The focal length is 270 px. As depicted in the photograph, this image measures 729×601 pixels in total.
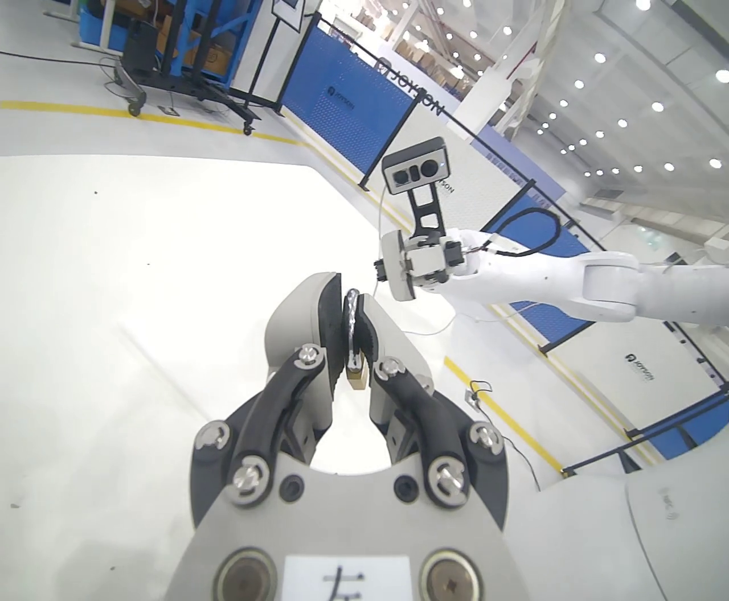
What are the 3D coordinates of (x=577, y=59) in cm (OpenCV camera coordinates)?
(348.4, -375.4, 378.7)

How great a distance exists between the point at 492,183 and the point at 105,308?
3.203 meters

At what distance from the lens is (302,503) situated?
58 millimetres

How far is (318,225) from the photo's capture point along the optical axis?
587 millimetres

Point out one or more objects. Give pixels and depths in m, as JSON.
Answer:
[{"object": "silver shackle", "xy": [352, 312], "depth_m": 0.122}]

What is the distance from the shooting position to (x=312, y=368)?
0.281 ft

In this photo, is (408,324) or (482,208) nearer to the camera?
(408,324)

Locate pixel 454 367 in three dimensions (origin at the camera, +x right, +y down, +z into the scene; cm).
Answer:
(76.7, 50.9, 205.8)

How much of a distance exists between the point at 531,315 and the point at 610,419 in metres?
1.809

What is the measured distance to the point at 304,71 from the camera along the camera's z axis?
2986mm

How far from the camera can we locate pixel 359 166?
10.672 ft

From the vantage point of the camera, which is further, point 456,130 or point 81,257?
point 456,130

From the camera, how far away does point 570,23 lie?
341.6 cm

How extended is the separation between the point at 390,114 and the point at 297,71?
1233 mm

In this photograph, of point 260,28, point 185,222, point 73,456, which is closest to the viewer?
point 73,456

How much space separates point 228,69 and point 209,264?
10.249 ft

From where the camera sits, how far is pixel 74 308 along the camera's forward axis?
0.225 meters

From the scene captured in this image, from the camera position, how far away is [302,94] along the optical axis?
309.7cm
